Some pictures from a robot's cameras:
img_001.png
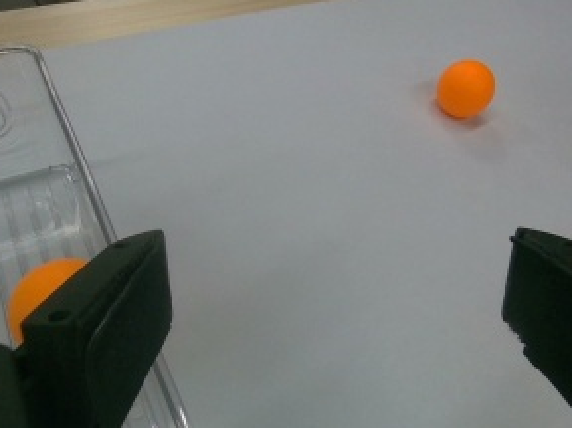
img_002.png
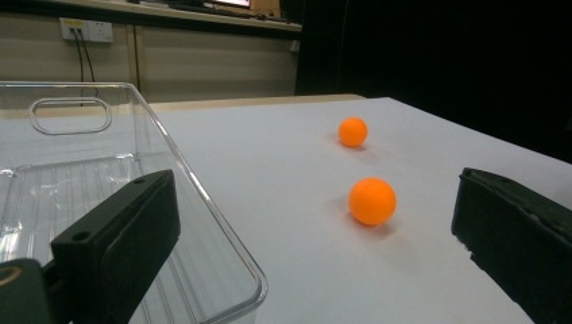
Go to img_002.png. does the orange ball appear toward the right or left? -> right
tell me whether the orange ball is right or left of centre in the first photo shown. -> right
